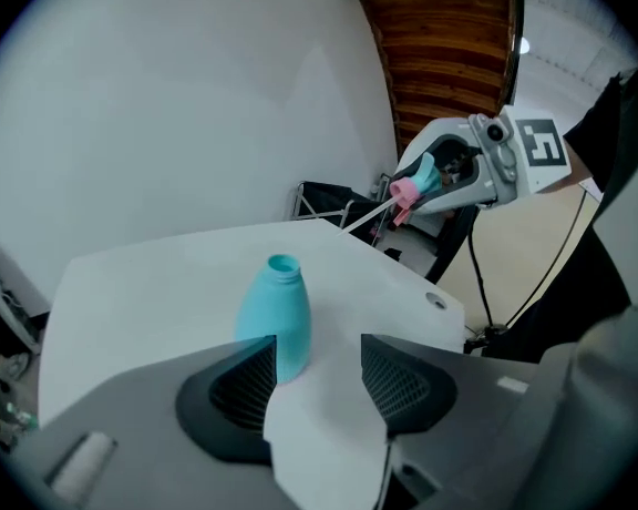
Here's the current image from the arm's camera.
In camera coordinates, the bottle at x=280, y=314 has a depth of 0.115 meters.
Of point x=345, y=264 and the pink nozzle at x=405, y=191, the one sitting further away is point x=345, y=264.
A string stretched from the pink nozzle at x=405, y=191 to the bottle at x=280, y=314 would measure 0.158 meters.
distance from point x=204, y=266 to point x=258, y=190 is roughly 0.975 meters
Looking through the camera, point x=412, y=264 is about 2.338 meters away.
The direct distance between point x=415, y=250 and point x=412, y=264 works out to 0.747 meters.
